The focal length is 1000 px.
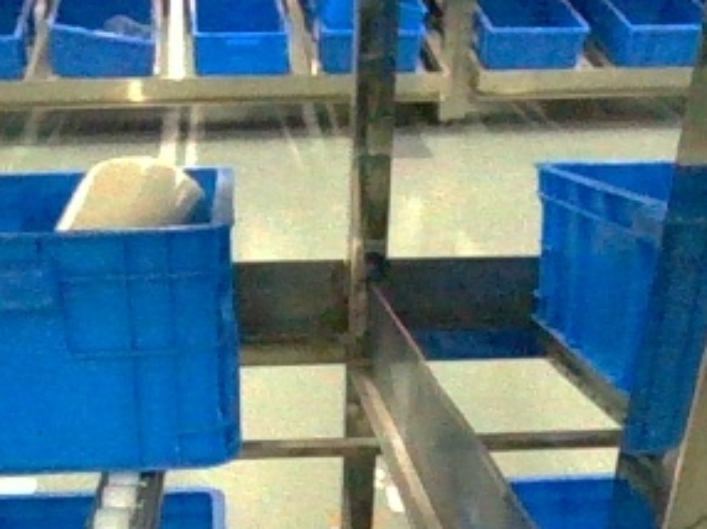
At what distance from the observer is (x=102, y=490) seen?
2.112 feet

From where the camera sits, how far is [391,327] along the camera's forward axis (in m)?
0.866

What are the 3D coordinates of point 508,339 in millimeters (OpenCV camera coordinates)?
(162, 81, 1058)

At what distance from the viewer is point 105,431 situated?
631 millimetres

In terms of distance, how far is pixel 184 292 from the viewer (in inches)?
24.27

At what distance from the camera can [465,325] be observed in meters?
1.051

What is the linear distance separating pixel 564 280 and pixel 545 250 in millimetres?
56

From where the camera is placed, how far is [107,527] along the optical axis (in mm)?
588

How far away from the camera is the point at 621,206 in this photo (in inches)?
33.02

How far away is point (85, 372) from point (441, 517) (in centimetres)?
24.9

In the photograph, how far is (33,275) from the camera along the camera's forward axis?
23.52 inches

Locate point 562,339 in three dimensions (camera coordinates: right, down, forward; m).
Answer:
(0.200, 0.074, 0.968)

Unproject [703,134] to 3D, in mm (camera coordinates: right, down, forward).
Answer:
(86, -31, 256)

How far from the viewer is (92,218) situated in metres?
0.884
